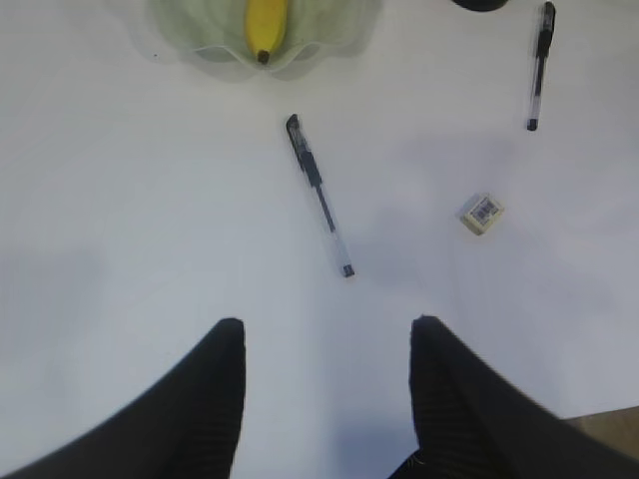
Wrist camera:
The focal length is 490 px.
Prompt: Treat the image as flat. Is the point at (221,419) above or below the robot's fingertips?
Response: Below

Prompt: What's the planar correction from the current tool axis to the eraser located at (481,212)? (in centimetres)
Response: Right by 13.5 centimetres, down by 7.1 centimetres

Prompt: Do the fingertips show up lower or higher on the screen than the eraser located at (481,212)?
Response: Lower

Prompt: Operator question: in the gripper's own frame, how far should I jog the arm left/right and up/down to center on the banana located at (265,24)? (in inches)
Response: Left by 2.0 inches, up by 3.1 inches

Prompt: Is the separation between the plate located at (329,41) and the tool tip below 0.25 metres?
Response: No

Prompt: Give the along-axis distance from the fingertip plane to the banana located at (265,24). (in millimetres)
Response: Roughly 344 millimetres

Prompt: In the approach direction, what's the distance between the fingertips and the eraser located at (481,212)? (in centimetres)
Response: Roughly 30.0 centimetres

